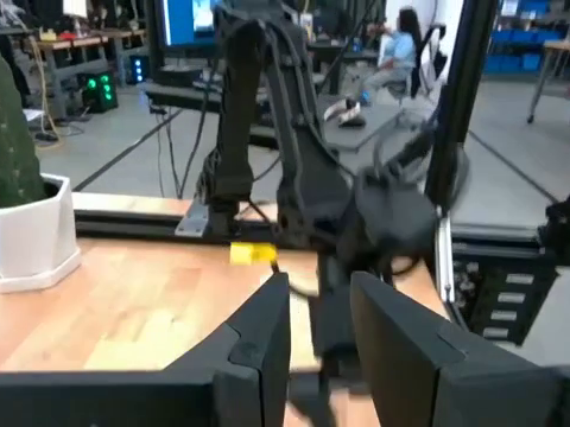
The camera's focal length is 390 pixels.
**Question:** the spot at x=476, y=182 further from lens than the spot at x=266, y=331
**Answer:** Yes.

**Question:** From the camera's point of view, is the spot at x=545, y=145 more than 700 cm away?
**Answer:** No.

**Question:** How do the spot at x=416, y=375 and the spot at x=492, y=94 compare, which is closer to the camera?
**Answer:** The spot at x=416, y=375.

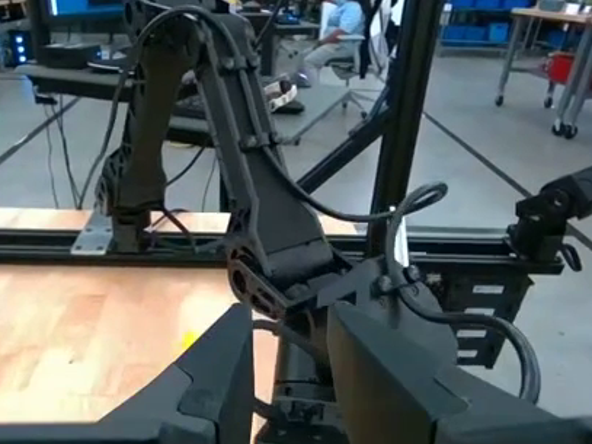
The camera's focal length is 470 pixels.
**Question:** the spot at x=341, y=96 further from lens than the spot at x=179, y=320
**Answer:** Yes.

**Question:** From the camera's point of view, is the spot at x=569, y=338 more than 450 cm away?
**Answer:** No.

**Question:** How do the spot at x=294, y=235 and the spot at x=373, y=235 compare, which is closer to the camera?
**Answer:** The spot at x=294, y=235.

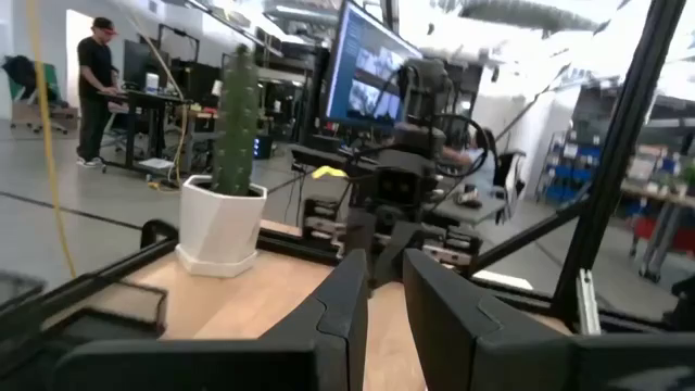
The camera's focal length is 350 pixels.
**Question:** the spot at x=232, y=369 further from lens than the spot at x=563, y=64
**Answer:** No.

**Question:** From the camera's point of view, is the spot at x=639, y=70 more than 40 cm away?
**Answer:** Yes.

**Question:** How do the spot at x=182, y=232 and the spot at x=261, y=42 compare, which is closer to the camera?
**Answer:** The spot at x=182, y=232.

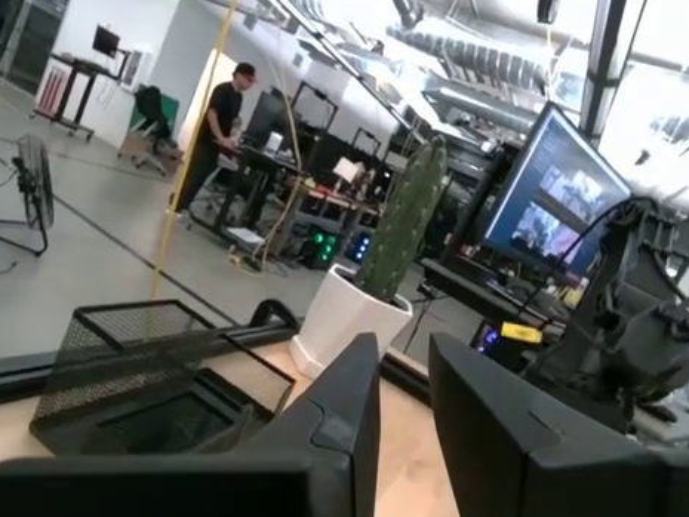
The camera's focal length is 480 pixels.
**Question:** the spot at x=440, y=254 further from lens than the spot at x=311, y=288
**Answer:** No.

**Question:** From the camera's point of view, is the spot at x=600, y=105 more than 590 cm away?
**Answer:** No.

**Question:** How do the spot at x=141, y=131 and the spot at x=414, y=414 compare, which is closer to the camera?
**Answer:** The spot at x=414, y=414.

